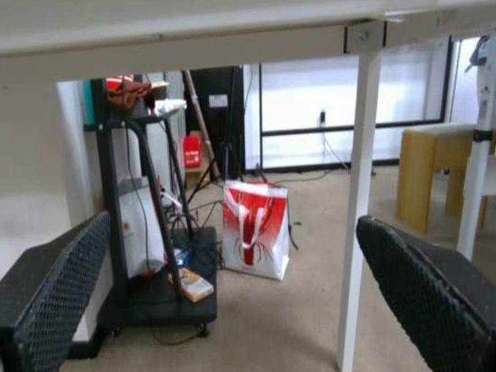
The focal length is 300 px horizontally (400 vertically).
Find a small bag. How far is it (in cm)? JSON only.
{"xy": [255, 246], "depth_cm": 133.3}
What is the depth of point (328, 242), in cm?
164.0
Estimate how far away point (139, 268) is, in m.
1.182
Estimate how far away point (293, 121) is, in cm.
292.3
